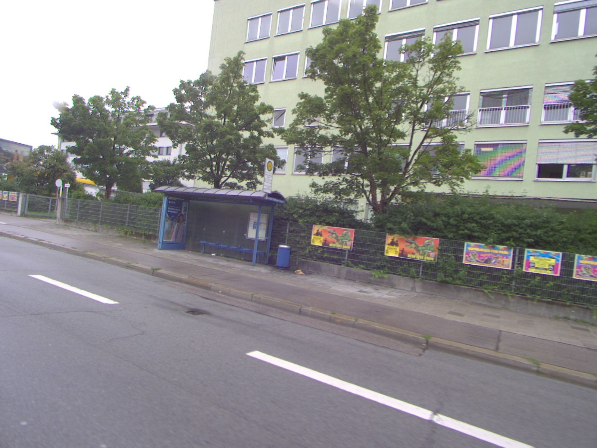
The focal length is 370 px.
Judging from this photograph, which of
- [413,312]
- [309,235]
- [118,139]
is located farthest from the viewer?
[118,139]

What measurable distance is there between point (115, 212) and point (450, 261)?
17242 millimetres

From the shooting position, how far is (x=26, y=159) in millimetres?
32829

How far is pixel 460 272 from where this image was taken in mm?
11101

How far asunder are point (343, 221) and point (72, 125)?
15.1 metres

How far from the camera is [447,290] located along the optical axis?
11.1 meters

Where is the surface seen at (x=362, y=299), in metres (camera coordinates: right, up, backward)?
(1.64, -1.87, -9.54)

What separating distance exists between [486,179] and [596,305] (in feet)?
36.6

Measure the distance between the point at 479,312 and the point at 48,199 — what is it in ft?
94.5

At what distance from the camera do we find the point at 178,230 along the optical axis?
15864 mm

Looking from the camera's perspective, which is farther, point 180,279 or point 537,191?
point 537,191

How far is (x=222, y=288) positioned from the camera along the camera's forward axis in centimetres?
903

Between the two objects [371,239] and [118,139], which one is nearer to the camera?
[371,239]

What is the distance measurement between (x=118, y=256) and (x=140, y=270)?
8.01 feet

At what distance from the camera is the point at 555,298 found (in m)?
10.2

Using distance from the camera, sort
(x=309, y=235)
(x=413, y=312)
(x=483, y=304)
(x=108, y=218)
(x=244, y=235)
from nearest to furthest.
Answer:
(x=413, y=312), (x=483, y=304), (x=309, y=235), (x=244, y=235), (x=108, y=218)

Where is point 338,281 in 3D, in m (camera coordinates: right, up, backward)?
(1.29, -1.83, -12.17)

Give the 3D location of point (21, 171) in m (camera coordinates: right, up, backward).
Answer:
(-23.00, 4.17, -29.67)

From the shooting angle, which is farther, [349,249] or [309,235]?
[309,235]

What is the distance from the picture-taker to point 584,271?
9.80 meters

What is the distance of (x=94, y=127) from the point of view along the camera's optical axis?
70.8 feet

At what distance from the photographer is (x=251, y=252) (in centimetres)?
1408

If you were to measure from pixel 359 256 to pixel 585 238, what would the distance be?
6.23 meters
